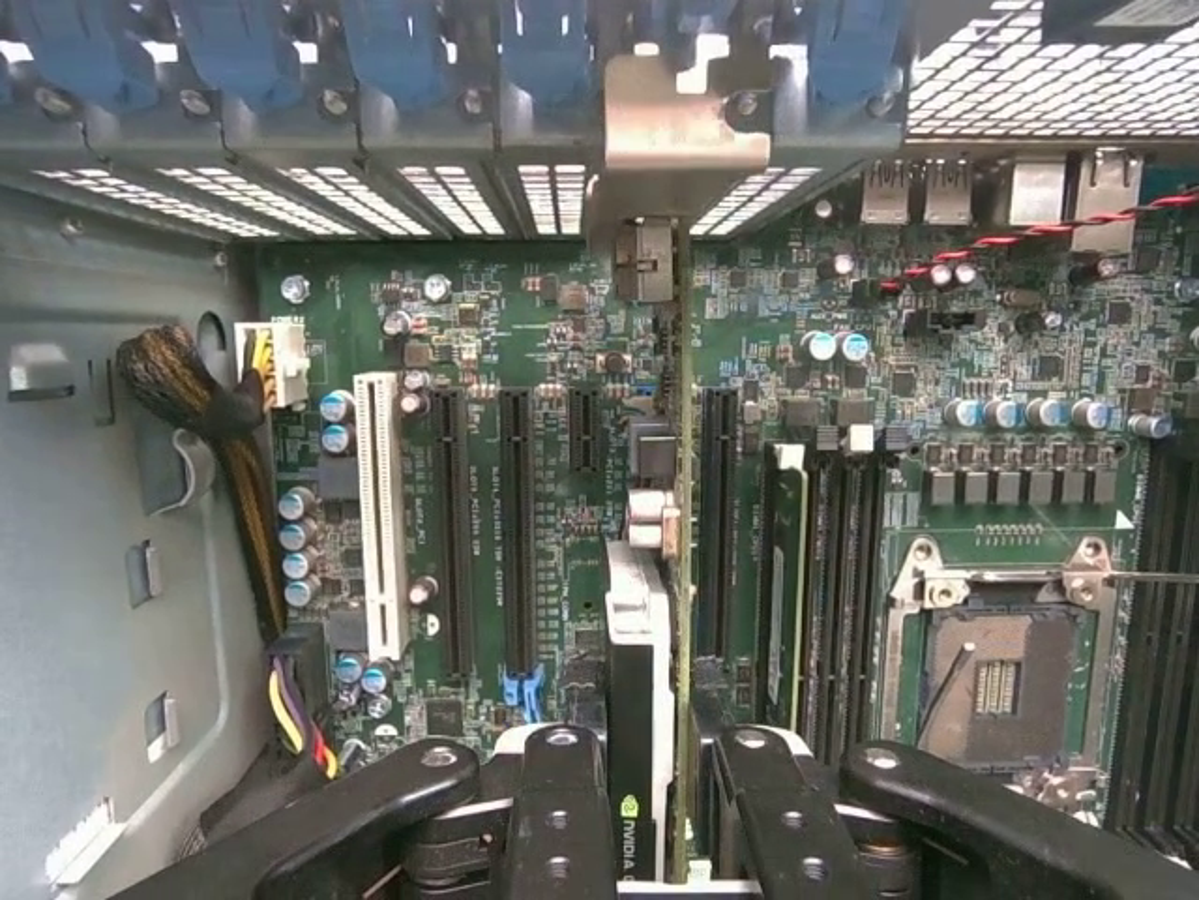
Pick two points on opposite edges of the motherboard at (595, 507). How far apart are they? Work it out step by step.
True size ~ 27.3 cm
Edge pixels: (279, 504), (1141, 513)
Size in pixels = sqrt((1141 - 279)**2 + (513 - 504)**2) = 862 px
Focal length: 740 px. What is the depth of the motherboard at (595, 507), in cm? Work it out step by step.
Distance from the camera = focal length * true size / size in pixels = 740 * 27.3 / 862 = 23.4 cm
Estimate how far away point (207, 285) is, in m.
0.20
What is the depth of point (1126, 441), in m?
0.23
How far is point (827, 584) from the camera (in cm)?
23.4
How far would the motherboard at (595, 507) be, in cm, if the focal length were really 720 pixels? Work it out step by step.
Distance from the camera = focal length * true size / size in pixels = 720 * 27.3 / 862 = 22.8 cm
